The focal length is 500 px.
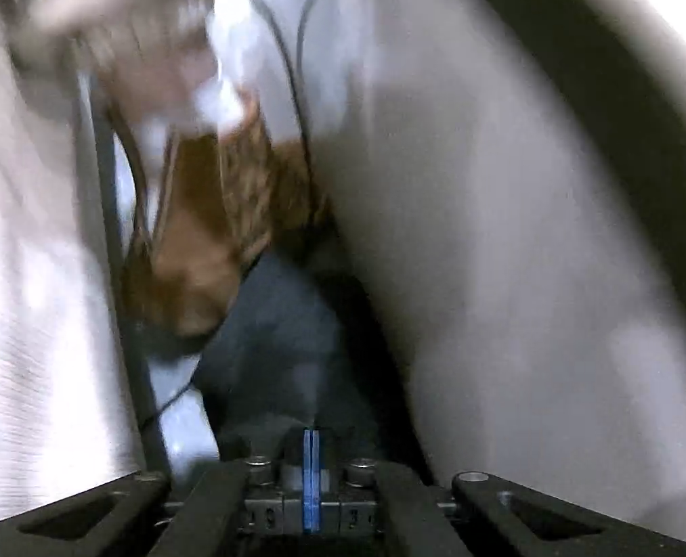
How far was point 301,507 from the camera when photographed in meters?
0.089

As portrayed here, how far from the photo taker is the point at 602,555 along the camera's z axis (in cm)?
5.5

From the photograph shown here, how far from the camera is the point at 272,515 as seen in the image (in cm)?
8.8

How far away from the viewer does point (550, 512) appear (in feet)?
0.240

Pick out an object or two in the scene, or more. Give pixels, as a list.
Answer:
- dark blue-grey garment (273,350)

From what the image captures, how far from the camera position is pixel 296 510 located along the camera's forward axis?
0.089 metres
